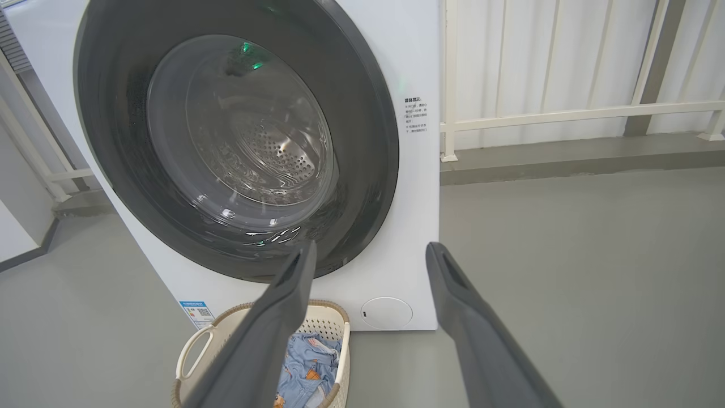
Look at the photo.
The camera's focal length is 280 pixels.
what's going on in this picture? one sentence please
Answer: a two-fingered gripper is reaching toward a white front-loading washing machine with a basket of clothes on the grey floor in front of it.
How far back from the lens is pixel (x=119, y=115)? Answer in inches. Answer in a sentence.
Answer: The range from the camera to pixel (x=119, y=115) is 15.3 inches.
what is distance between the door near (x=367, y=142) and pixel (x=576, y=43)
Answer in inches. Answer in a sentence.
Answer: The distance from the door near (x=367, y=142) to pixel (x=576, y=43) is 45.1 inches.
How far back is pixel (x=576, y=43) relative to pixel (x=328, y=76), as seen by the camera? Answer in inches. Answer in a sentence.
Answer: Pixel (x=576, y=43) is more remote from the camera than pixel (x=328, y=76) by 26.8 inches.
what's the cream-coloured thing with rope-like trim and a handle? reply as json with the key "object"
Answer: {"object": "laundry basket"}
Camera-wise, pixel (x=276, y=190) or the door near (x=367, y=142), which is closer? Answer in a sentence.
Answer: Depth-wise, of pixel (x=276, y=190) and the door near (x=367, y=142), the nearer is the door near (x=367, y=142).
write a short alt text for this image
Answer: gripper fingers in front of a white washing machine and a basket of laundry.
